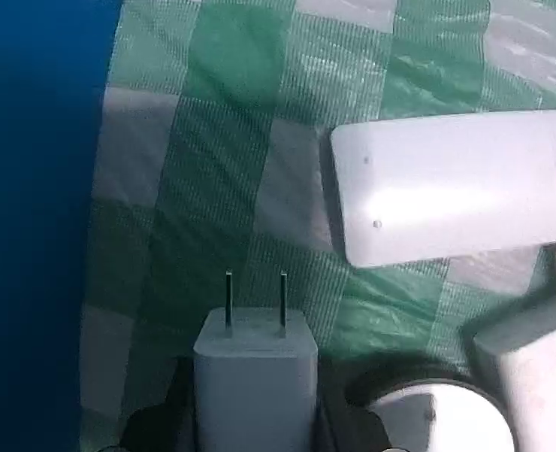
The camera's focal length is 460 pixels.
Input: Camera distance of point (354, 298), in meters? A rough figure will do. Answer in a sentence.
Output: The camera sees point (354, 298) at a depth of 0.14 m.
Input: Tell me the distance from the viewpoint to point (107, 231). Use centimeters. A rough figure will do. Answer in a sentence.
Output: The distance from the camera to point (107, 231) is 14 cm.
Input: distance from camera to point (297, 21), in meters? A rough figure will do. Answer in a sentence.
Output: The z-distance from the camera to point (297, 21) is 0.14 m.
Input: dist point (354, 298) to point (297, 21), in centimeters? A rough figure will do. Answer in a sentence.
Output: The segment joining point (354, 298) and point (297, 21) has a length of 9 cm.
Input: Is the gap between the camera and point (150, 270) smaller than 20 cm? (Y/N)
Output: Y.
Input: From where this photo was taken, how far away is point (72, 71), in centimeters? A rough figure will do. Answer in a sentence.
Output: Looking through the camera, point (72, 71) is about 11 cm away.
